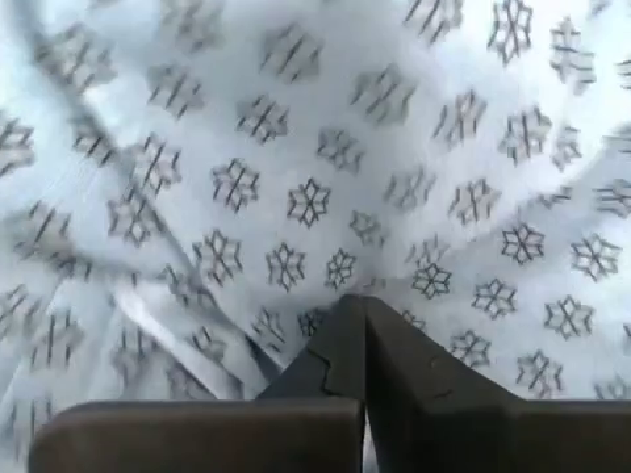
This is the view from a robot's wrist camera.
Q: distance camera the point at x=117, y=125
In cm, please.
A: 9.6 cm
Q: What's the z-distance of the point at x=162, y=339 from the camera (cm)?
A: 9.8 cm
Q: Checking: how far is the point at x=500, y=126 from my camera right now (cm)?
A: 10.2 cm
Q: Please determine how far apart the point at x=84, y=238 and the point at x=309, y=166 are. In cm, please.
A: 5.5 cm
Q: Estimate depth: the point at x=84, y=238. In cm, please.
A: 10.0 cm
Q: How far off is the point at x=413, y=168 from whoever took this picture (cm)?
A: 10.1 cm
